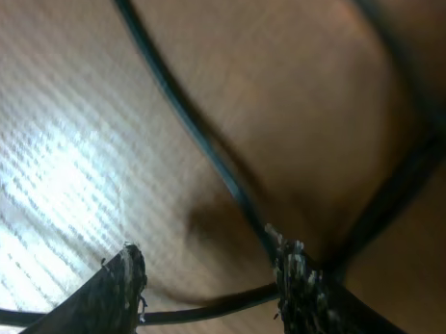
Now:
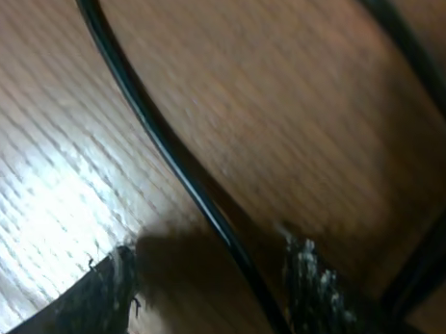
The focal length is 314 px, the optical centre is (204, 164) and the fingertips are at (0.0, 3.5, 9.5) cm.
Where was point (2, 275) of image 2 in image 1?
[38, 218]
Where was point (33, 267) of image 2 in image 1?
[64, 210]
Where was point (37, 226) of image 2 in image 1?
[66, 176]
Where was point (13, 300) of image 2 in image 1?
[48, 238]
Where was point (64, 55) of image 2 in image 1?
[85, 28]
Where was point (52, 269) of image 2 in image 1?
[80, 211]
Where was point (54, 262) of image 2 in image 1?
[82, 205]
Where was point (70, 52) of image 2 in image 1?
[89, 26]
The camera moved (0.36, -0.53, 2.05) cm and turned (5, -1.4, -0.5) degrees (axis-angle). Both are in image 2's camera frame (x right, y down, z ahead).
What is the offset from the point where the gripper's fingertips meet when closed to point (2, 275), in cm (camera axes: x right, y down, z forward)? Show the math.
Match in image 1: (38, 218)
Lens distortion: small
Without the rotation = (38, 218) rotated by (-5, 1.4, 0.5) degrees = (44, 244)
Disparity in x = 44 - 2 = 42 px
Pixels from centre = 44 - 204 = -160 px
Depth = (focal length * move right - pixels from centre * move ahead) / disparity = (314 * 0.36 - (-160) * 2.05) / 42 = (113.04 - (-328)) / 42 = 441.04 / 42 = 10.5 cm
Right of the camera = (x - centre x) * depth / focal length = (2 - 204) * 10.5 / 314 = -6.8 cm
Down from the camera = (y - centre y) * depth / focal length = (275 - 164) * 10.5 / 314 = 3.7 cm
Offset = (right, down, depth) - fingertips = (-6.8, 3.7, 10.5) - (0.0, 3.5, 9.5) = (-6.8, 0.2, 1.0) cm
If I closed now, would that point be between the fingertips? no
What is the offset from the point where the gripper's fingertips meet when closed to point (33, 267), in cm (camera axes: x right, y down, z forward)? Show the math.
Match in image 1: (64, 210)
Lens distortion: small
Without the rotation = (64, 210) rotated by (-5, 1.4, 0.5) degrees = (70, 237)
Disparity in x = 70 - 33 = 37 px
Pixels from centre = 70 - 204 = -134 px
Depth = (focal length * move right - pixels from centre * move ahead) / disparity = (314 * 0.36 - (-134) * 2.05) / 37 = (113.04 - (-274.7)) / 37 = 387.74 / 37 = 10.5 cm
Right of the camera = (x - centre x) * depth / focal length = (33 - 204) * 10.5 / 314 = -5.7 cm
Down from the camera = (y - centre y) * depth / focal length = (267 - 164) * 10.5 / 314 = 3.4 cm
Offset = (right, down, depth) - fingertips = (-5.7, 3.4, 10.5) - (0.0, 3.5, 9.5) = (-5.7, -0.1, 1.0) cm
If I closed now, would that point be between the fingertips? no
